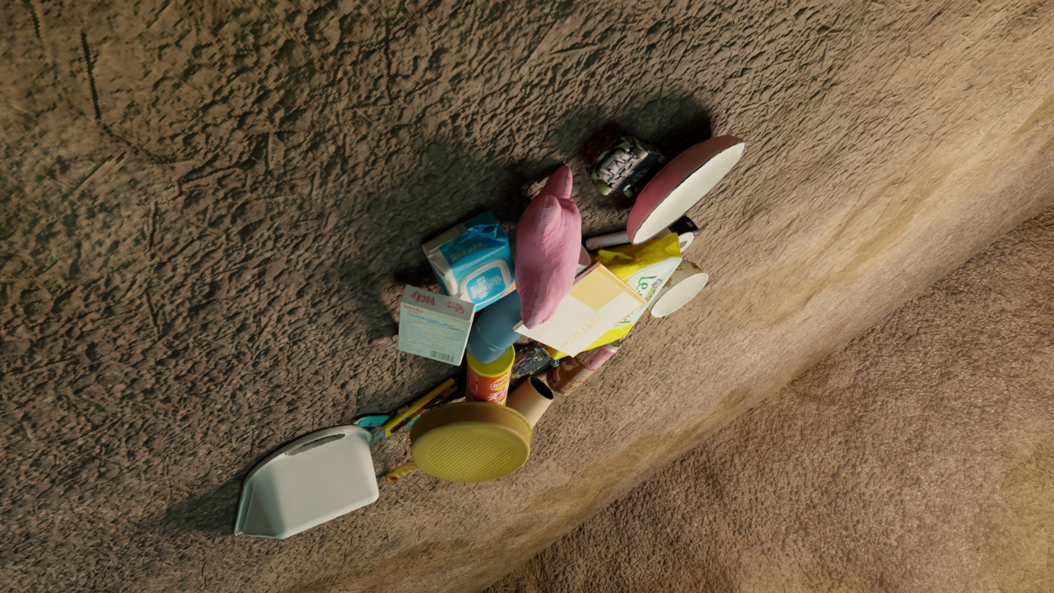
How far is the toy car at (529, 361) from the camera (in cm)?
125.3
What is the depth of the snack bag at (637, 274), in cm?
114.9
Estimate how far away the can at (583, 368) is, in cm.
135.3
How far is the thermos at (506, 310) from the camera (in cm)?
102.5
